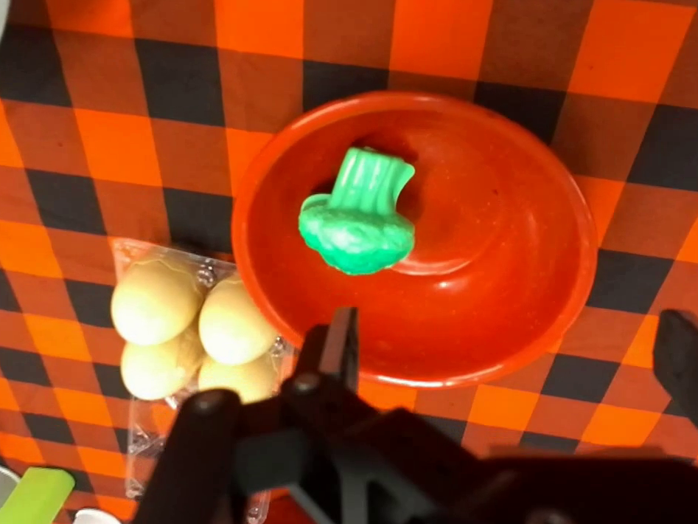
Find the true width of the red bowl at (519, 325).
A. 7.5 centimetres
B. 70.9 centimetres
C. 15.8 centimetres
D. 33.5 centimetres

C

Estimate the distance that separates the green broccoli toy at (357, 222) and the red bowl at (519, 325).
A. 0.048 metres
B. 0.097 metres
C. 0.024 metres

B

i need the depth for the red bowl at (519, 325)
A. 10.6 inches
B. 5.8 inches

A

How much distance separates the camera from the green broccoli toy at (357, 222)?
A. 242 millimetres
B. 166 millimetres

A

